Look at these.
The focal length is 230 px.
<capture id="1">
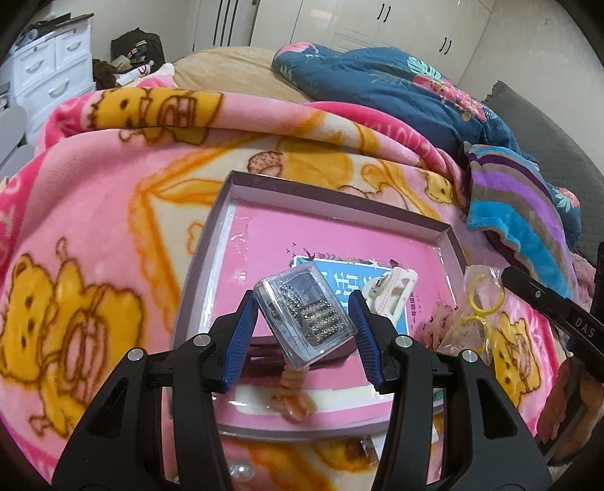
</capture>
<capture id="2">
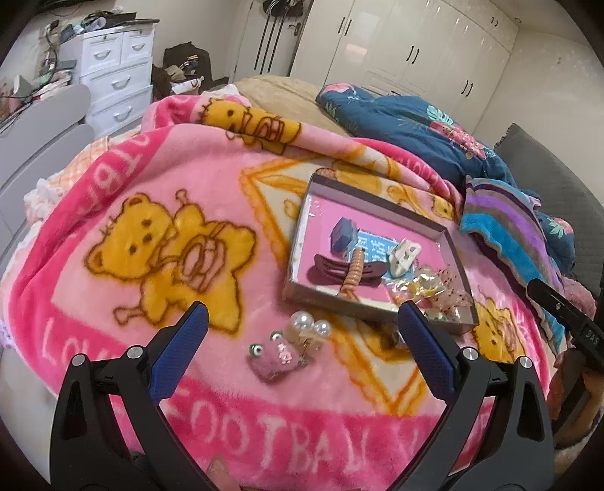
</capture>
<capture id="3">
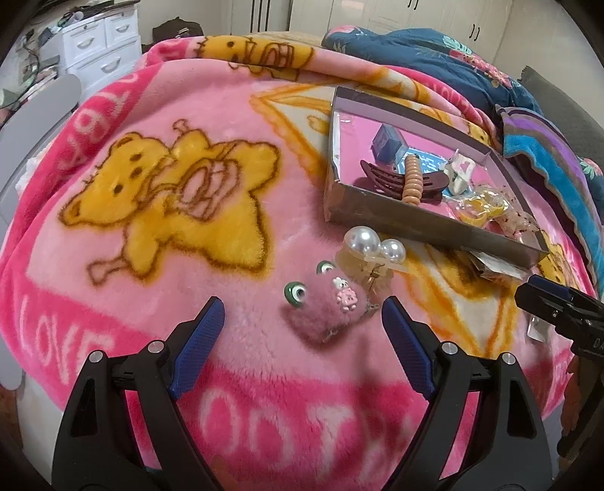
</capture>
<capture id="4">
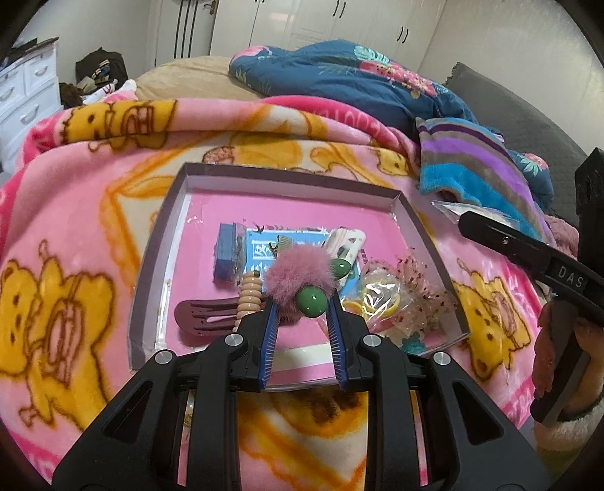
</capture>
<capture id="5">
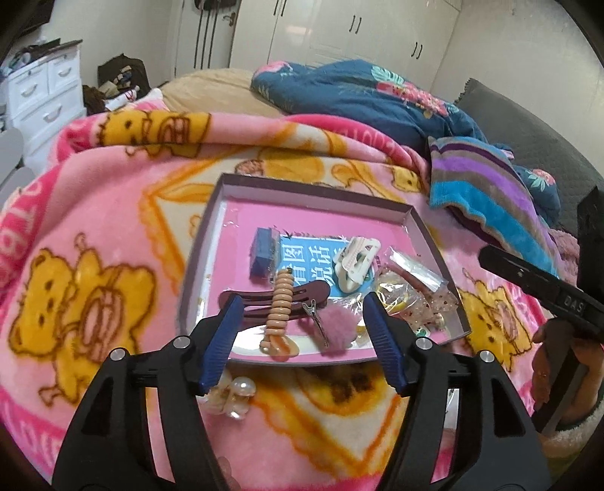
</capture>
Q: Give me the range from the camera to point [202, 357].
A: 0.066 m
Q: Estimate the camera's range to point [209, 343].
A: 0.073 m
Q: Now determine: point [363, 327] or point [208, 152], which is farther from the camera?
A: point [208, 152]
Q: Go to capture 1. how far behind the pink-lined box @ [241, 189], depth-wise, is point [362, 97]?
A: 0.205 m
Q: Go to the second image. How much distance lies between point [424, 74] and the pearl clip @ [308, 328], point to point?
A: 2.914 m
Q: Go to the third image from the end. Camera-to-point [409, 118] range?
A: 0.296 m
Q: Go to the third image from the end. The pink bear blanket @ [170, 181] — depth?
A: 0.175 m
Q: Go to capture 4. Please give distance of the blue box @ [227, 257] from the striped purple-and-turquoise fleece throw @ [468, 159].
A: 0.382 m
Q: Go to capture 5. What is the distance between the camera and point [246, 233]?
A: 0.277 m
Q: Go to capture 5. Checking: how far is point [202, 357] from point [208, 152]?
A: 0.392 m
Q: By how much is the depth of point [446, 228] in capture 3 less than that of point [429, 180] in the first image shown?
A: 0.232 m
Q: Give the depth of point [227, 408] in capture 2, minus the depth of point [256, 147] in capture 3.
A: -0.069 m
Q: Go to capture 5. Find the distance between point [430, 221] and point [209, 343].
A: 0.439 m
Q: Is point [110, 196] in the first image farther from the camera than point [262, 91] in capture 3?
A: no
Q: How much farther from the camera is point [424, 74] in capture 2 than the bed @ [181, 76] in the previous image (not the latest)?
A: 1.194 m
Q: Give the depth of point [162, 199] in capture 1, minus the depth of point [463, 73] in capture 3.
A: -0.163 m
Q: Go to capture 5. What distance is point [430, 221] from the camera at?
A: 0.400 m
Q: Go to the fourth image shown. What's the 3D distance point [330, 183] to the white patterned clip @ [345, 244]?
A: 0.105 m
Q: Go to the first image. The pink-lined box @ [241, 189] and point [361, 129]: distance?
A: 0.244 m
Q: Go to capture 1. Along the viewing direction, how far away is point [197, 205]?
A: 0.235 m
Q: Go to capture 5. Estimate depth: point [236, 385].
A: 0.145 m
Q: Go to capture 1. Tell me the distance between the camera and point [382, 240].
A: 0.280 m
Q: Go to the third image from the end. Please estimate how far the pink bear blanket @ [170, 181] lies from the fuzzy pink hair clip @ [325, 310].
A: 0.165 m
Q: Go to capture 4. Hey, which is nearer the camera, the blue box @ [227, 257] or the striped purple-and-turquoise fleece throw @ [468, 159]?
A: the blue box
